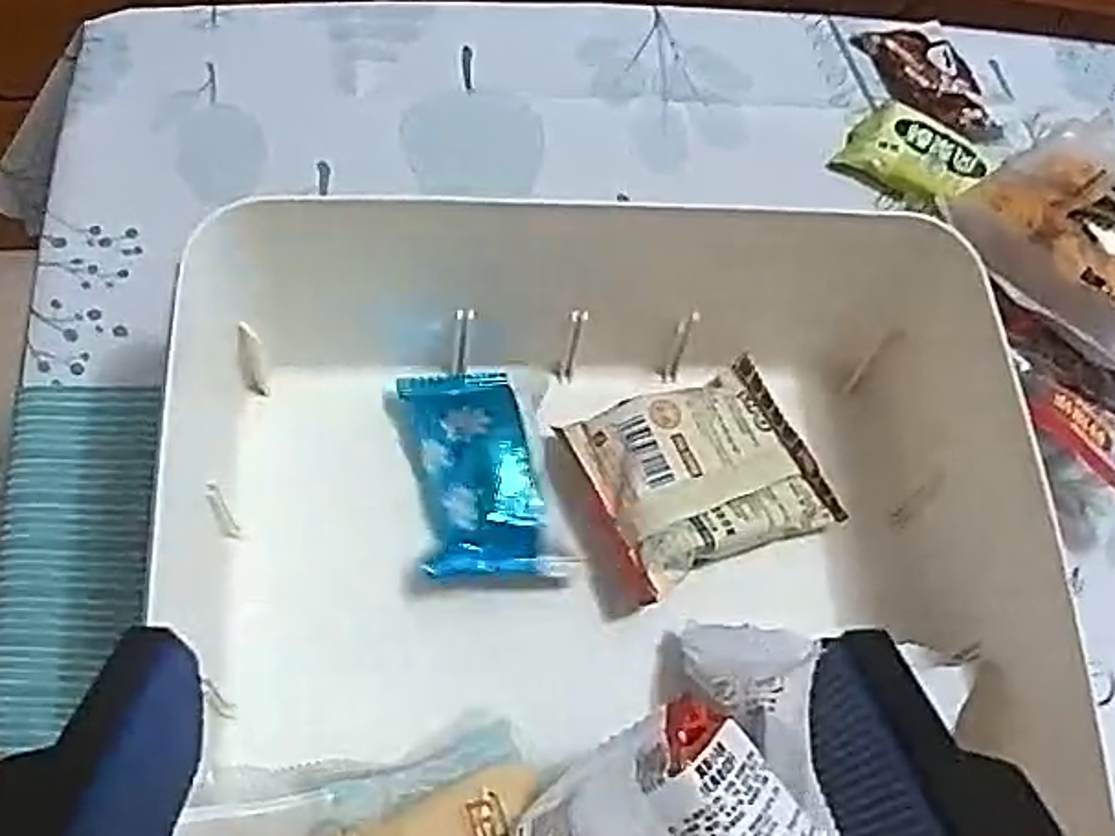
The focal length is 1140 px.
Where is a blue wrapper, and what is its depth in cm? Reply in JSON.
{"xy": [463, 421], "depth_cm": 36.7}
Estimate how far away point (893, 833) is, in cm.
9.4
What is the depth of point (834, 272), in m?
0.362
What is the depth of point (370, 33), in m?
0.494
